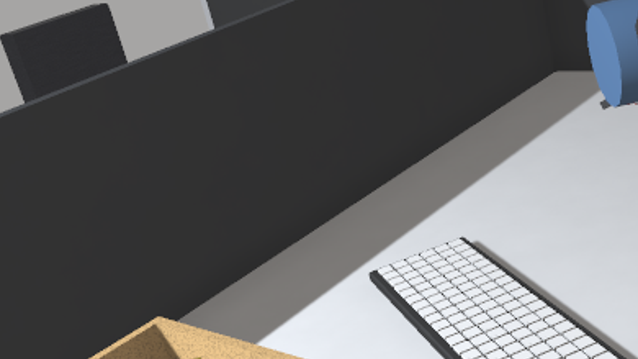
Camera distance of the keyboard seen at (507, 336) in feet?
3.1
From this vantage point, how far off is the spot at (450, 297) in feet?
3.5
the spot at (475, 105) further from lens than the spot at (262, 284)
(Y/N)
Y.
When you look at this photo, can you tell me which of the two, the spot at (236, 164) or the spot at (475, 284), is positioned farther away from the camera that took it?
spot at (236, 164)
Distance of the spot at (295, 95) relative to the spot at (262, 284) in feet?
0.9
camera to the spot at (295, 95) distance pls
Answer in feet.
4.4
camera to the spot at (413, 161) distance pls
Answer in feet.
5.0
